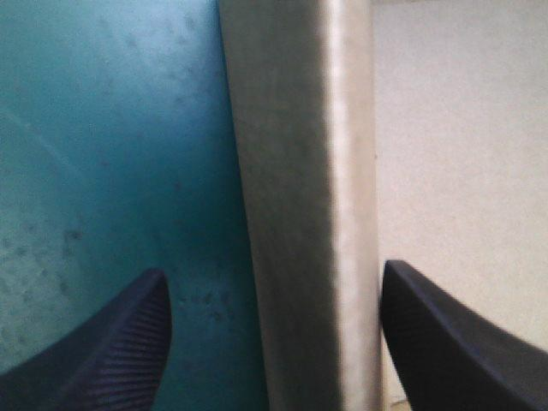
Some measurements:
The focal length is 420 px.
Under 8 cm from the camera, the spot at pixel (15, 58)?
nope

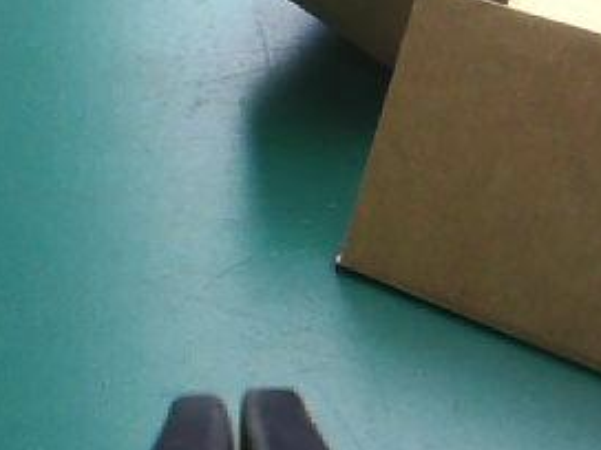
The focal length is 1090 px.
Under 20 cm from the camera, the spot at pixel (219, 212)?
nope

